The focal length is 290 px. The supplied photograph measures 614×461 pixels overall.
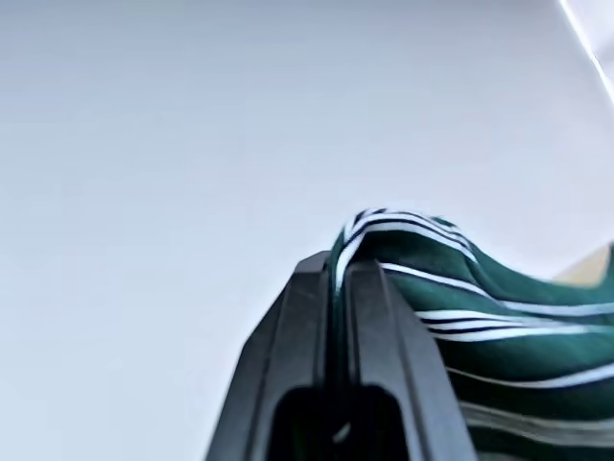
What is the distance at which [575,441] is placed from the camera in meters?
0.122

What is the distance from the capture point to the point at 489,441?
10.6 centimetres

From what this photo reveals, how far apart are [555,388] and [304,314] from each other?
101 millimetres

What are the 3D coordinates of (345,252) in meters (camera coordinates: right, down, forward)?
(0.009, 0.002, 0.082)

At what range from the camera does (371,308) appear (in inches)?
2.57

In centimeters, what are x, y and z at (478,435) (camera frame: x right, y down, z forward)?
(5.9, 6.8, 10.4)

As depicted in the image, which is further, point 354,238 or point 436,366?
point 354,238

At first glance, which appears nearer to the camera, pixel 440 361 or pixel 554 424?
pixel 440 361

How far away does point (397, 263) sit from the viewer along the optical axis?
0.304 feet

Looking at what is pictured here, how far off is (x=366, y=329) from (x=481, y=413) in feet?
0.244

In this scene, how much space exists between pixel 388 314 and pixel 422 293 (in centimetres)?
3.0

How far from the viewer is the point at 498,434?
0.104 meters

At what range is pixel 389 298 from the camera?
0.067m

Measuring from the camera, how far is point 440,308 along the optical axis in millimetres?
90

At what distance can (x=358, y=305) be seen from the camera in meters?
0.066

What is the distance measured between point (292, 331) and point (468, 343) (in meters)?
0.062

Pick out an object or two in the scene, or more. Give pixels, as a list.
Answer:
- green-and-white striped T-shirt [499,336]

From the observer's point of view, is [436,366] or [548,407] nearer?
[436,366]
